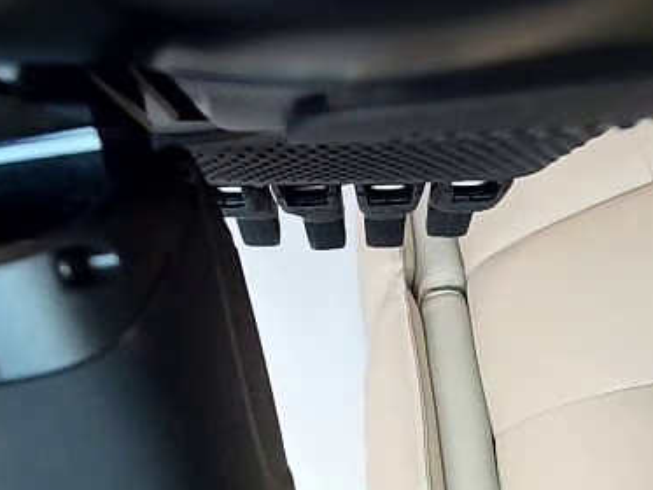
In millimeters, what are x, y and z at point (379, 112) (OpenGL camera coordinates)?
(5, 13, -55)

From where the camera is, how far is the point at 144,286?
48mm

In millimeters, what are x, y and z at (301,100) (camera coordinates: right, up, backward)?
(-2, 14, -54)

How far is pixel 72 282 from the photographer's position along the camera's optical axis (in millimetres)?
44

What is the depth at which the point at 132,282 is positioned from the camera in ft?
0.155

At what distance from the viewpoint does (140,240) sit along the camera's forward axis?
0.160 feet

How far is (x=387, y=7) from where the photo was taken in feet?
0.148

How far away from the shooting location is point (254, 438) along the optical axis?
0.064 m

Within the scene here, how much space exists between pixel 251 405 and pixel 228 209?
53mm

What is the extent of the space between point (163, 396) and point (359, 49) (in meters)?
0.037

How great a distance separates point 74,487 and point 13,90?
37mm

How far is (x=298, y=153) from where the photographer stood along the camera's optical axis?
0.077 m

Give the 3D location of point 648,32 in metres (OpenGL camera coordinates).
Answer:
(0.028, 0.018, -0.048)

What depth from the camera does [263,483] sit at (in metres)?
0.065

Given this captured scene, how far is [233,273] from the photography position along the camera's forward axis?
6.7 centimetres

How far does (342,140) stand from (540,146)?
33mm

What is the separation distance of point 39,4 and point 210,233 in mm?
26
